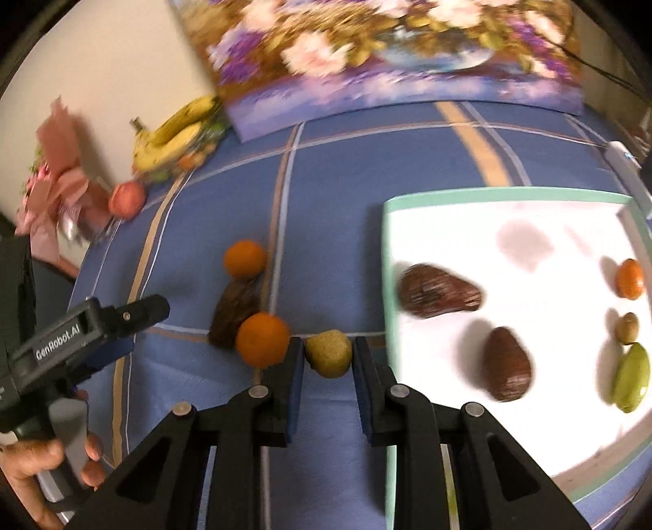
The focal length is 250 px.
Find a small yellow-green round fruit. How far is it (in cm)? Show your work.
Position in the image: (328, 353)
Opposite edges: (326, 330), (331, 378)
Apparent span = √((331 - 326)² + (378 - 330)²) = 48 px
Real span ≈ 2.4 cm
Distance = focal length × real span / apparent span = 250 × 2.4 / 48 = 12.5 cm
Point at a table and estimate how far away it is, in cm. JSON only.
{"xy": [326, 196], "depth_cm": 22.8}
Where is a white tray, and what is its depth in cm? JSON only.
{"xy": [509, 220], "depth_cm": 16.0}
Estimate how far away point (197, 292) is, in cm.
23.1
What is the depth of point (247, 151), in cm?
32.1
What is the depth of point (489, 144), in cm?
19.3
